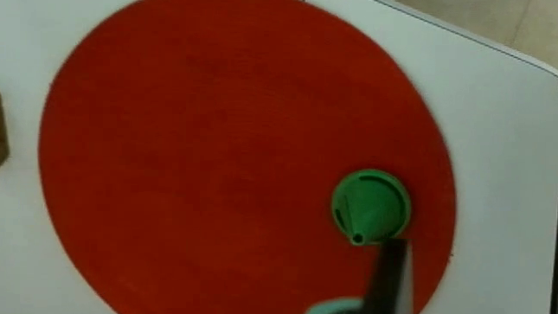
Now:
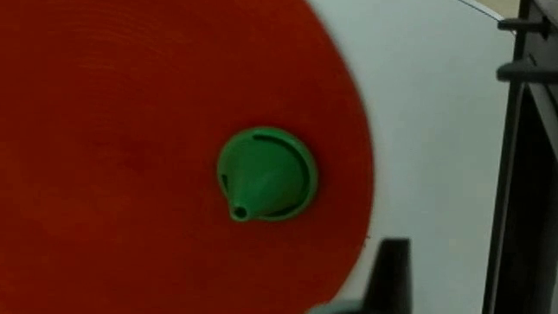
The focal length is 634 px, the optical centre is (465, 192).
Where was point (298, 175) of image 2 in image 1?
[396, 206]
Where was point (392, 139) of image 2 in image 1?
[471, 174]
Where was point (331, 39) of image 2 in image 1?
[421, 97]
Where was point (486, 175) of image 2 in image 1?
[549, 199]
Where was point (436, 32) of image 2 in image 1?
[504, 87]
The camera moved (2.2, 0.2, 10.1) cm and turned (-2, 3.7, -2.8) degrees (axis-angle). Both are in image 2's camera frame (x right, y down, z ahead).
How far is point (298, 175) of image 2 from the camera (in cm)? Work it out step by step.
Same point in image 1: (396, 206)
Lens distortion: small
Without the rotation = (396, 206) rotated by (2, -3.7, 2.8) degrees = (354, 179)
Disparity in x = 354 - 298 = 56 px
Pixels from centre = 354 - 465 = -111 px
Depth = (focal length * move right - pixels from centre * move ahead) / disparity = (634 * 2.2 - (-111) * 10.1) / 56 = (1394.8 - (-1121.1)) / 56 = 2515.9 / 56 = 44.9 cm
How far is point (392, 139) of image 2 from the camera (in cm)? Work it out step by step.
Same point in image 1: (471, 174)
Lens distortion: small
Without the rotation = (471, 174) rotated by (2, -3.7, 2.8) degrees = (431, 151)
Disparity in x = 431 - 392 = 39 px
Pixels from centre = 431 - 465 = -34 px
Depth = (focal length * move right - pixels from centre * move ahead) / disparity = (634 * 2.2 - (-34) * 10.1) / 39 = (1394.8 - (-343.4)) / 39 = 1738.2 / 39 = 44.6 cm
